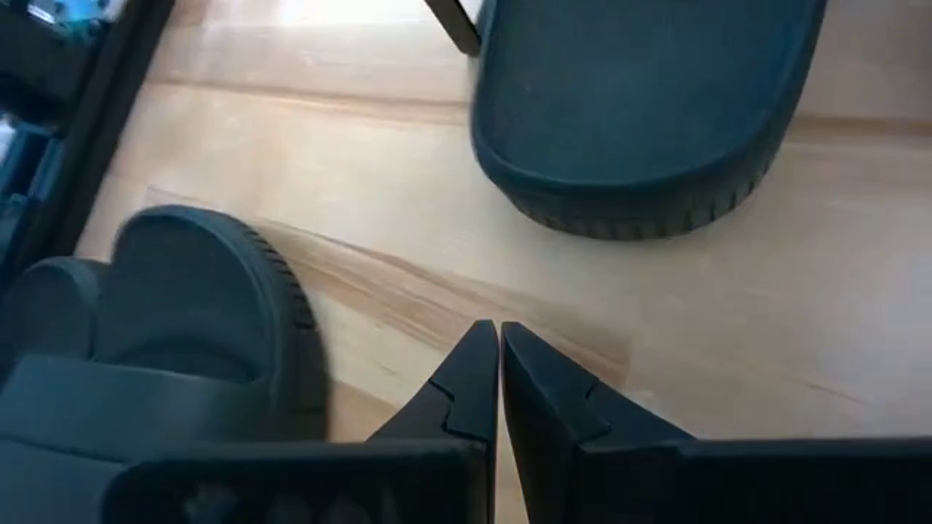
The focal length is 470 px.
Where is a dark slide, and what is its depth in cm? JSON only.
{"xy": [641, 102], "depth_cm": 10.9}
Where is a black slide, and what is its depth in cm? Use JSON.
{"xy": [175, 320], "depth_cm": 16.2}
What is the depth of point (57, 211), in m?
0.247
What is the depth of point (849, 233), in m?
0.106
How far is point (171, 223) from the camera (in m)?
0.169
